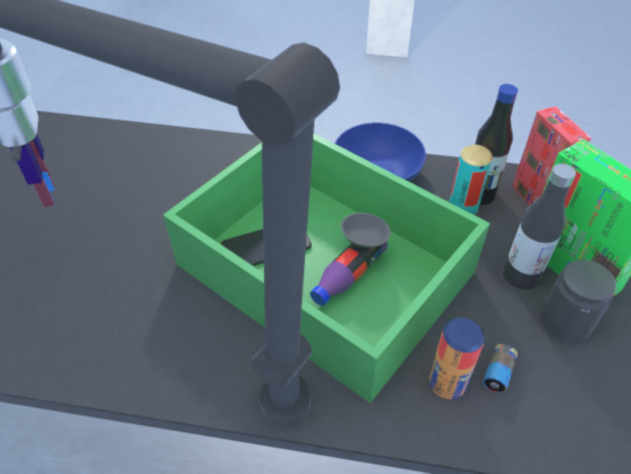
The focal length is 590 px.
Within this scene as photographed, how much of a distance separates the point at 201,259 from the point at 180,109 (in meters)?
1.725

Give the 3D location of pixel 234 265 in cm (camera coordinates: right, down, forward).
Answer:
(-11.7, 4.1, 85.6)

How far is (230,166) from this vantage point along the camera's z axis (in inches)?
38.91

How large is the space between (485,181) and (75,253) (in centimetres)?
71.5

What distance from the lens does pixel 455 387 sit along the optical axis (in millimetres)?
808

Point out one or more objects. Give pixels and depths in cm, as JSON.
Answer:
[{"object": "bottle", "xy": [498, 138], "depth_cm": 98.8}, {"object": "jar", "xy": [577, 300], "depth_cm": 83.3}, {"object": "bowl", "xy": [386, 148], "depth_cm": 118.1}, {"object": "can", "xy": [470, 178], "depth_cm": 99.7}]

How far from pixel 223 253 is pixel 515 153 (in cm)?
174.8

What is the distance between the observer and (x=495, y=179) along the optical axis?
3.450 feet

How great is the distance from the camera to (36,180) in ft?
2.585

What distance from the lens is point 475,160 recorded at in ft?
3.208

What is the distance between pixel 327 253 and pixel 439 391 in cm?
30.6

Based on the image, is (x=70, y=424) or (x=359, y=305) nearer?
(x=359, y=305)

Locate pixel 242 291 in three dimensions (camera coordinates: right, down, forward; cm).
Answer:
(-10.9, 8.1, 89.1)

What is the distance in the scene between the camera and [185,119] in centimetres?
245.5

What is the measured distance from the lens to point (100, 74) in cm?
267.5

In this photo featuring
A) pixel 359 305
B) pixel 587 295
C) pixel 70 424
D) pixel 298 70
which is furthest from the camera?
pixel 70 424

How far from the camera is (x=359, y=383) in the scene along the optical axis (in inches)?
32.31

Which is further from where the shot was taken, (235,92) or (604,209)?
(604,209)
